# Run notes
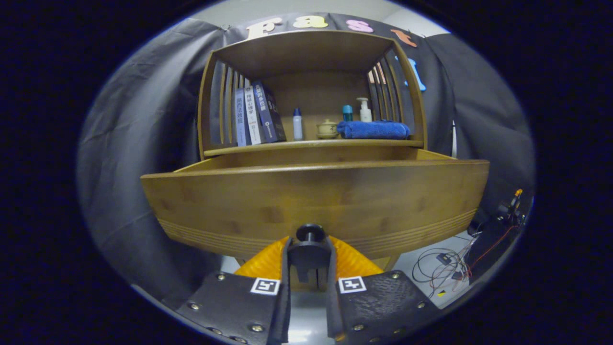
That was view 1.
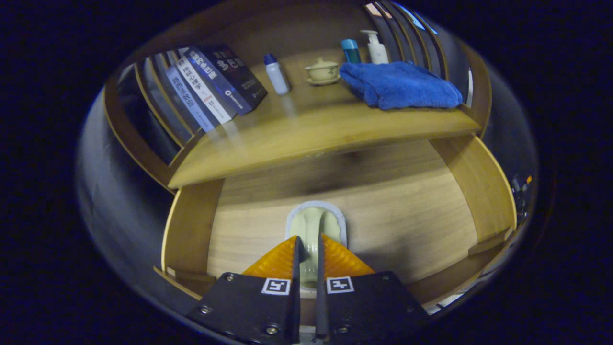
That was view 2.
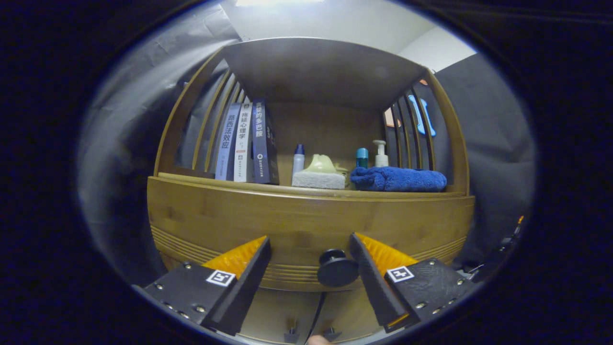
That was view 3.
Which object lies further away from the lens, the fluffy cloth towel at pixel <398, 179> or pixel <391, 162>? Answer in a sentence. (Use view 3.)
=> Ranking the fluffy cloth towel at pixel <398, 179> and pixel <391, 162> by depth, the farther comes out as pixel <391, 162>.
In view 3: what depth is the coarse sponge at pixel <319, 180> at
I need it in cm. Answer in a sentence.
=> Judging by eye, the coarse sponge at pixel <319, 180> is 19.0 centimeters from the camera.
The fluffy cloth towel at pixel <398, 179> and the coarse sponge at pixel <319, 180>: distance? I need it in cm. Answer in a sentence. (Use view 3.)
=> Taking depth into account, the fluffy cloth towel at pixel <398, 179> and the coarse sponge at pixel <319, 180> are 14.3 centimeters apart.
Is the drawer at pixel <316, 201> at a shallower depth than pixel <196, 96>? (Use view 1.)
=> Yes
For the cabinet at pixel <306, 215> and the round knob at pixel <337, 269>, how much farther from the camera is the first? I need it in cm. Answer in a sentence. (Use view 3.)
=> From the viewpoint, the cabinet at pixel <306, 215> is farther than the round knob at pixel <337, 269> by approximately 3.5 centimeters.
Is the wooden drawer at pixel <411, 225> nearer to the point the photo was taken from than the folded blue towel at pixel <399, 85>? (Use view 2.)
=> No
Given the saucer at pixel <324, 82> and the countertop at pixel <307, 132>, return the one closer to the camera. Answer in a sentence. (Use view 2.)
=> For the saucer at pixel <324, 82> versus the countertop at pixel <307, 132>, closer to the camera is the countertop.
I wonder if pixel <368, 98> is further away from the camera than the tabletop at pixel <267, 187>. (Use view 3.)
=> Yes
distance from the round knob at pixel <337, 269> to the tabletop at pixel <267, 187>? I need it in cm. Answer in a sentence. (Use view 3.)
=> The distance from the round knob at pixel <337, 269> to the tabletop at pixel <267, 187> is 11.6 centimeters.
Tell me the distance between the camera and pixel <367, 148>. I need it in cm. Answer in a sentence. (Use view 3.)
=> The camera sees pixel <367, 148> at a depth of 55.5 centimeters.
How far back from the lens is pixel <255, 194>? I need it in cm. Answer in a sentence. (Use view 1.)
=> Pixel <255, 194> lies at roughly 13.6 centimeters from the camera.
